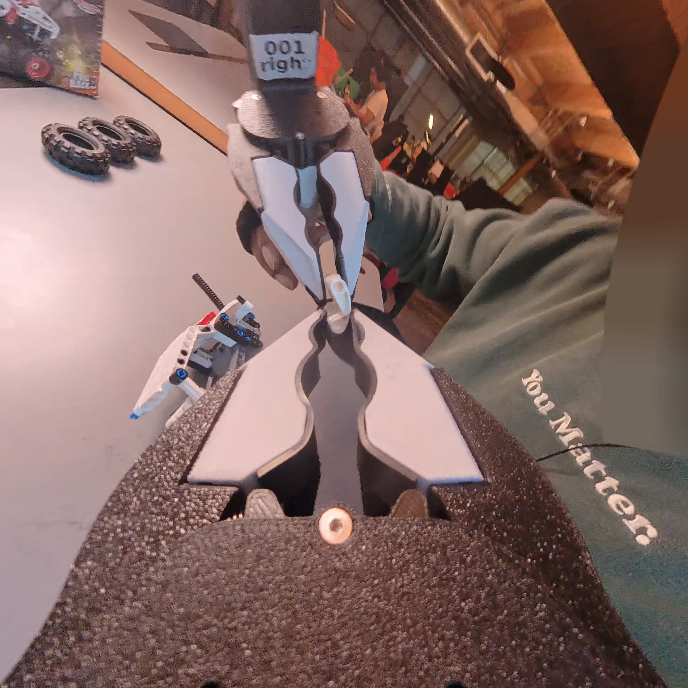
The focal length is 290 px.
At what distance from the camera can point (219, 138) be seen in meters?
0.564

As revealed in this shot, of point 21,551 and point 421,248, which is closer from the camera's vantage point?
point 21,551

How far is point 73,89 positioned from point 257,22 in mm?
434

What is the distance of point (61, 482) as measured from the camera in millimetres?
171

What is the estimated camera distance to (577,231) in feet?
0.955

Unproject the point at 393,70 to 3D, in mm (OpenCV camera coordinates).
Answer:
(770, -4206, 4444)

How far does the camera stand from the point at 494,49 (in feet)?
15.224

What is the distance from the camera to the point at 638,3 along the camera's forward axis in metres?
2.543

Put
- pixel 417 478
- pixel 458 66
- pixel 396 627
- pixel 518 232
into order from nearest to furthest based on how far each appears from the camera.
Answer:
pixel 396 627 → pixel 417 478 → pixel 518 232 → pixel 458 66

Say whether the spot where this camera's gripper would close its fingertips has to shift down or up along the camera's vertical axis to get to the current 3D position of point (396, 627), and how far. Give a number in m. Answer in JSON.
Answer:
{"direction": "down", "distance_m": 0.055}

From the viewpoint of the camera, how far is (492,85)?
4.592 metres

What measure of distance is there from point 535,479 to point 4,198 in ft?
1.374

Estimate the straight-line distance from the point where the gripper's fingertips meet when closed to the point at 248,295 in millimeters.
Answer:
256

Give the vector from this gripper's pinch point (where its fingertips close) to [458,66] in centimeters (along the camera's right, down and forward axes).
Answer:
(182.2, -441.6, 445.5)

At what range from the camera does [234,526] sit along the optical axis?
5.2 centimetres

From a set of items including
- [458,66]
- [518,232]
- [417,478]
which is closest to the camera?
[417,478]

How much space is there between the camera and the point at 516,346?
271 millimetres

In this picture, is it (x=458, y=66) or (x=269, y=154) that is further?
(x=458, y=66)

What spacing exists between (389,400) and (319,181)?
16.2cm

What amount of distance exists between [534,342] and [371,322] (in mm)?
216

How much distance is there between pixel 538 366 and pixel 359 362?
209mm

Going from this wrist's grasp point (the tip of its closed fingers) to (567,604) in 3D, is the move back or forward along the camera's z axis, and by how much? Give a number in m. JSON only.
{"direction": "back", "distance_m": 0.106}

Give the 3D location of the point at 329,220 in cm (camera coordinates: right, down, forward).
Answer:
(-1.0, -8.2, 19.1)

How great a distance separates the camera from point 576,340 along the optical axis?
244mm

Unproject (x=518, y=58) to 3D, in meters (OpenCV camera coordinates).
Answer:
(2.833, -4.628, 4.680)

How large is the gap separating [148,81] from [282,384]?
70.8 cm

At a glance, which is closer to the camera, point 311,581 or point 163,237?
point 311,581
